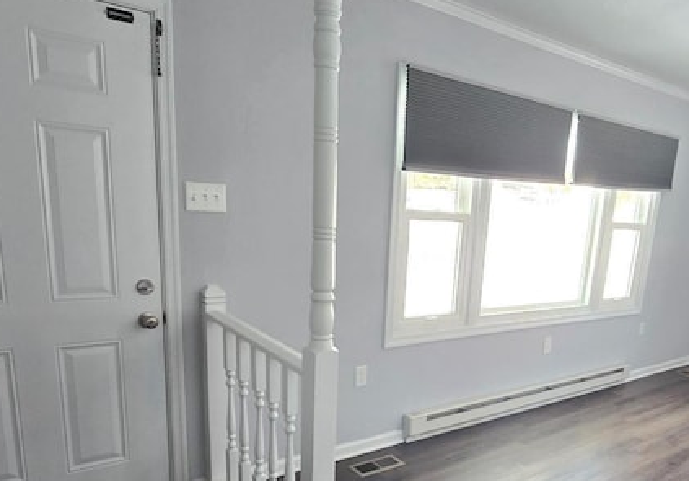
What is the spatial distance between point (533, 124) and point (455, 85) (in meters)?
0.75

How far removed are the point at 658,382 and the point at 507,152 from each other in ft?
9.55

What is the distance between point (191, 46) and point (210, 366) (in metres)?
1.36

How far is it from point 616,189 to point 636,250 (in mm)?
766

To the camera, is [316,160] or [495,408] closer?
[316,160]

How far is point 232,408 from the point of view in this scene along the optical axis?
1.72 meters

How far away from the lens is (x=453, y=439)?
8.83ft

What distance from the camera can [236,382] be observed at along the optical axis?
5.57 ft

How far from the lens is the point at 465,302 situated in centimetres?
284

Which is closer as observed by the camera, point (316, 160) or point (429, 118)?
point (316, 160)

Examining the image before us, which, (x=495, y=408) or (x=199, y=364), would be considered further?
(x=495, y=408)

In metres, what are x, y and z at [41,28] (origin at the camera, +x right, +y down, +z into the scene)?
(-1.06, -0.74, 1.35)

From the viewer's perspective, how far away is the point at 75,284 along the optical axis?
1494 millimetres

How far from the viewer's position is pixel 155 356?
1.69 meters

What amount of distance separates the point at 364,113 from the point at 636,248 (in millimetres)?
3240

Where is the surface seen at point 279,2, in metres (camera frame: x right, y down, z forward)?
(-0.31, -1.06, 1.88)

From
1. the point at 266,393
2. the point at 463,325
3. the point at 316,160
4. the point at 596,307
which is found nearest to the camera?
the point at 316,160

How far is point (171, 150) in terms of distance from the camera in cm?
165

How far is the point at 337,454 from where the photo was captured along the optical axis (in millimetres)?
2325

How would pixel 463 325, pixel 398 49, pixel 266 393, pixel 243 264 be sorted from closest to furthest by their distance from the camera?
pixel 266 393, pixel 243 264, pixel 398 49, pixel 463 325

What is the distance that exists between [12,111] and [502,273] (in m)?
2.93

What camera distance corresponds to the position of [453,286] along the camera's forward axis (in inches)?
111

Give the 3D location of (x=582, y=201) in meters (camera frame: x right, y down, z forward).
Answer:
(1.85, -0.30, 3.68)
